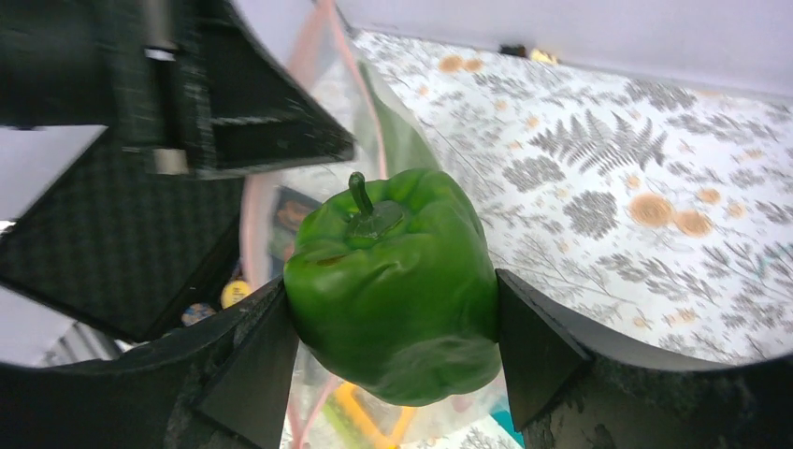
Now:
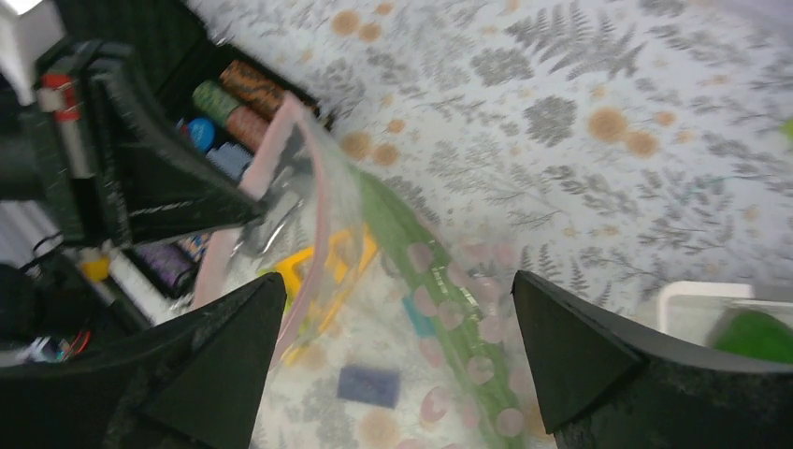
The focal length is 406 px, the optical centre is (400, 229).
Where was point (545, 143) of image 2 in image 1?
[592, 235]
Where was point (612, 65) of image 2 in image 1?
[639, 156]
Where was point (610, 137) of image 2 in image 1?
[657, 221]
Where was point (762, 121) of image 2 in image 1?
out of view
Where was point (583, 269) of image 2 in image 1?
hidden
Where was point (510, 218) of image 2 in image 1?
hidden
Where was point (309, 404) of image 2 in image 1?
out of view
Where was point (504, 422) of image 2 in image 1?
out of view
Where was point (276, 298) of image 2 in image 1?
on the gripper
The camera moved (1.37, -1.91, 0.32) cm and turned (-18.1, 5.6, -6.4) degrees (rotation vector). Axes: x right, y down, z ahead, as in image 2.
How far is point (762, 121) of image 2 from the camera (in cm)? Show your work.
Same point in image 1: out of view, so can't triangulate
Depth ≈ 41.0 cm
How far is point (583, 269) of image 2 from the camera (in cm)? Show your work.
Same point in image 1: hidden, so can't triangulate
Depth ≈ 41.6 cm
